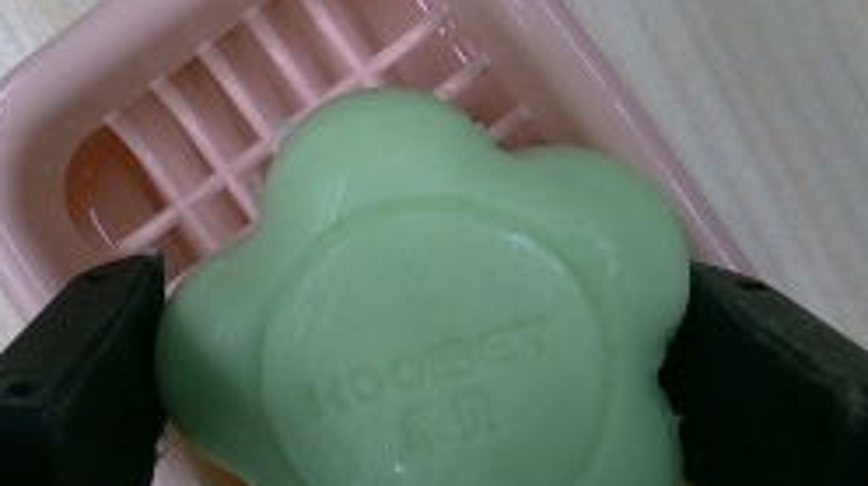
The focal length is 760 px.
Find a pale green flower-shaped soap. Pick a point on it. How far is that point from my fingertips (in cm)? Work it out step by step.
Where the fingertips would meet: pixel (394, 292), depth ≈ 11.2 cm
Pale green flower-shaped soap: pixel (411, 347), depth ≈ 6.9 cm
Ahead = object depth - fingertip depth = 6.9 - 11.2 = -4.3 cm
Right of the fingertips ≈ -0.2 cm
Down from the fingertips ≈ 0.3 cm
Straight-line distance = √(ahead² + right² + down²) = √((-4.3)² + (-0.2)² + 0.3²) = 4.3 cm
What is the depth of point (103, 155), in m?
0.12
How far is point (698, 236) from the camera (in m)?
0.09
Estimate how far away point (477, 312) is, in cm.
6.9
